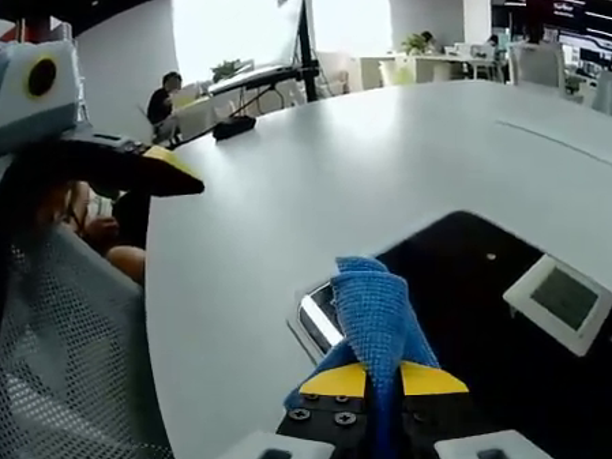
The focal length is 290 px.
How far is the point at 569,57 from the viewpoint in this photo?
1465mm

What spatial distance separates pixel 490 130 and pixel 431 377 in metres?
0.45

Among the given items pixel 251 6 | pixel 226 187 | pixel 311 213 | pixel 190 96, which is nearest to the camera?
pixel 311 213

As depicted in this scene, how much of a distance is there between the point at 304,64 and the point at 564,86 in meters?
1.71

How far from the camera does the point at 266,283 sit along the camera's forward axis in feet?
0.65

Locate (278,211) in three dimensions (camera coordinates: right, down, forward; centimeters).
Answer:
(-2.6, -1.7, 27.5)

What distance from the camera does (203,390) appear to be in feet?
0.45

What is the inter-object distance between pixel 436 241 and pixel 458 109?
0.47m

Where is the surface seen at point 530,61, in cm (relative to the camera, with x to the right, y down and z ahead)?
(147.4, -122.0, 128.6)

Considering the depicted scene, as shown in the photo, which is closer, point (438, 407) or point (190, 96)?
point (438, 407)

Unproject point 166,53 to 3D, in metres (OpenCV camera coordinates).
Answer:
(-2.292, -2.618, 3.438)

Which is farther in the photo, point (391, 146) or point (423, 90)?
point (423, 90)

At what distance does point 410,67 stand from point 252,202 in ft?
13.47

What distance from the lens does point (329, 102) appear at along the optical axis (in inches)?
27.80

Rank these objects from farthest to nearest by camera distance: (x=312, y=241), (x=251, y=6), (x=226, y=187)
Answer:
(x=251, y=6)
(x=226, y=187)
(x=312, y=241)

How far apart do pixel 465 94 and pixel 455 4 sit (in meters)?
6.07

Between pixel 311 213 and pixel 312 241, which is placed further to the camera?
pixel 311 213

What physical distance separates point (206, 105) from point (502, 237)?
2547 millimetres

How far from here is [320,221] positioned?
0.811ft

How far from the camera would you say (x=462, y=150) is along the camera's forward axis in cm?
32.1

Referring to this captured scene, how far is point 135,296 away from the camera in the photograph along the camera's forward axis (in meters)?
0.21

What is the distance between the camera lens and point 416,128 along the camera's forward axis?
16.38 inches

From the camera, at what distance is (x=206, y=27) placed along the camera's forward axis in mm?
3383
